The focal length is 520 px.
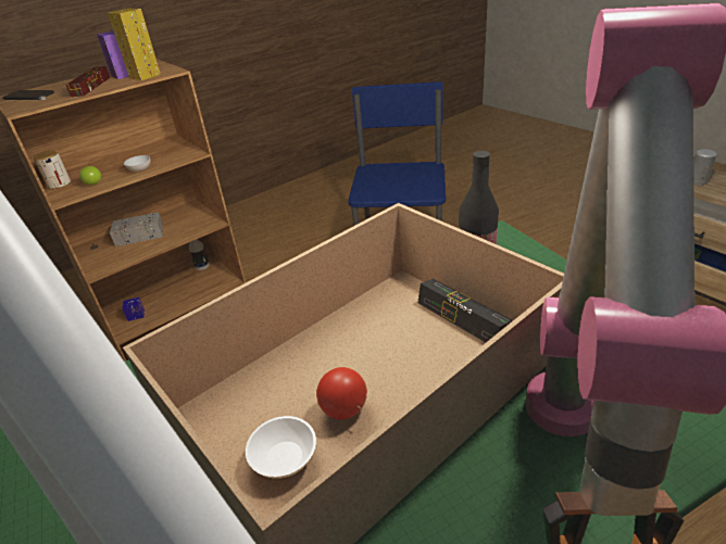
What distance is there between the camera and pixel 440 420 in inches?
28.74

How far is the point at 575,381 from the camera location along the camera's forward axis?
76.7 cm

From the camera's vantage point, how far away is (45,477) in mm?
290

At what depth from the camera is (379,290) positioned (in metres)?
1.14

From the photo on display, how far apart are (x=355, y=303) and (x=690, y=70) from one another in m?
0.77

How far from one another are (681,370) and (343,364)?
2.138ft

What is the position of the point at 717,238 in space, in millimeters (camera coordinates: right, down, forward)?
(1214, -115, 1812)

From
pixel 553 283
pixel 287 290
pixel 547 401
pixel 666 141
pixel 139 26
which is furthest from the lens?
pixel 139 26

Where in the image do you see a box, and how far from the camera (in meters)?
[461,310], 0.997 meters

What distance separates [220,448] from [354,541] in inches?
10.60

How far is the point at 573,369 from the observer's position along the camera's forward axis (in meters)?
0.75

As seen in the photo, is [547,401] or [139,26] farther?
[139,26]

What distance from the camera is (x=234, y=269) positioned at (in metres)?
2.23

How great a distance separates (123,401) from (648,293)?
374mm

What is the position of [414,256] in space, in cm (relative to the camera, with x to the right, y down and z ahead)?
(11.1, -3.2, 113.6)

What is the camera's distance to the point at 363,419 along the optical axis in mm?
861

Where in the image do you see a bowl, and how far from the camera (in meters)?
[280,446], 0.826 meters

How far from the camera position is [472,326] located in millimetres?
987

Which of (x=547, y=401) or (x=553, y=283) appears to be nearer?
(x=547, y=401)
